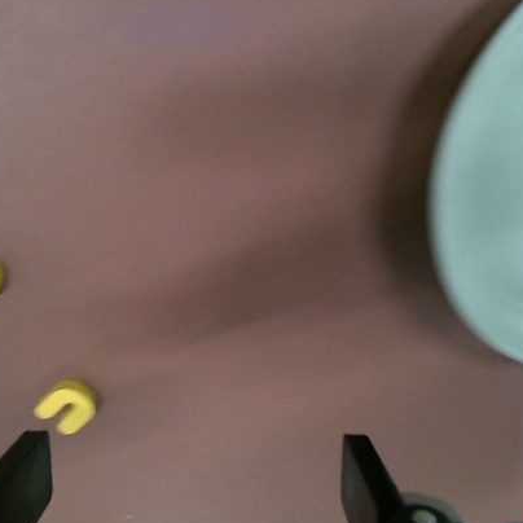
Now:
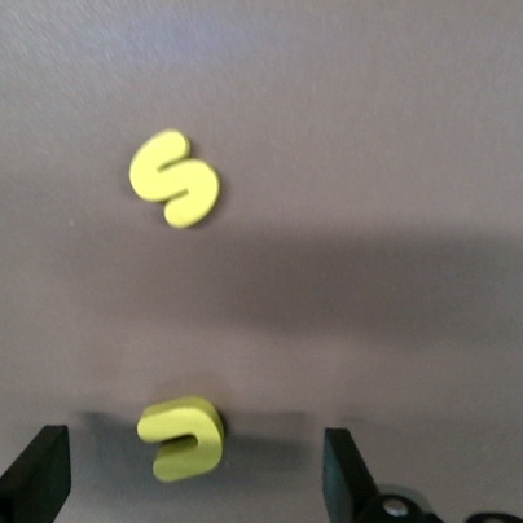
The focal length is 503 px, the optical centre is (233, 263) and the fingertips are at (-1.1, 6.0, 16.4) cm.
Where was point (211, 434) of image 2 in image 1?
[81, 399]
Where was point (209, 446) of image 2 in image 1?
[84, 405]
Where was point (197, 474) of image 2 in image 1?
[85, 424]
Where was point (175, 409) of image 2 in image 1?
[54, 393]
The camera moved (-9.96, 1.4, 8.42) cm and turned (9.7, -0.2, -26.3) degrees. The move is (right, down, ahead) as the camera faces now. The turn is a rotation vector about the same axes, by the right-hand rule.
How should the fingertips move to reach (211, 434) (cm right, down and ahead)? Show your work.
In image 1: (81, 399)
Lens distortion: small
Corrected for the turn = (81, 399) rotated by (-9.7, 0.2, 26.3) degrees = (9, 405)
Disparity in x = 9 - 211 = -202 px
Pixels from centre = 9 - 233 = -224 px
Depth = (focal length · move right - pixels from centre · move ahead) / disparity = (503 · (-9.96) - (-224) · 8.42) / (-202) = (-5009.88 - (-1886.08)) / (-202) = -3123.8 / (-202) = 15.5 cm
Right of the camera = (x - centre x) · depth / focal length = (211 - 233) · 15.5 / 503 = -0.7 cm
Down from the camera = (y - centre y) · depth / focal length = (434 - 263) · 15.5 / 503 = 5.3 cm
From the fingertips = (right, down, depth) - fingertips = (-0.7, 5.3, 15.5) - (-1.1, 6.0, 16.4) = (0.4, -0.7, -0.9) cm
Between the fingers? yes
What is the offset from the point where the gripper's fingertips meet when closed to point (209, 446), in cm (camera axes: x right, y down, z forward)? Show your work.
In image 1: (84, 405)
Lens distortion: small
Corrected for the turn = (84, 405) rotated by (-9.7, 0.2, 26.3) degrees = (9, 412)
Disparity in x = 9 - 209 = -200 px
Pixels from centre = 9 - 233 = -224 px
Depth = (focal length · move right - pixels from centre · move ahead) / disparity = (503 · (-9.96) - (-224) · 8.42) / (-200) = (-5009.88 - (-1886.08)) / (-200) = -3123.8 / (-200) = 15.6 cm
Right of the camera = (x - centre x) · depth / focal length = (209 - 233) · 15.6 / 503 = -0.7 cm
Down from the camera = (y - centre y) · depth / focal length = (446 - 263) · 15.6 / 503 = 5.7 cm
From the fingertips = (right, down, depth) - fingertips = (-0.7, 5.7, 15.6) - (-1.1, 6.0, 16.4) = (0.4, -0.3, -0.8) cm
Between the fingers? yes
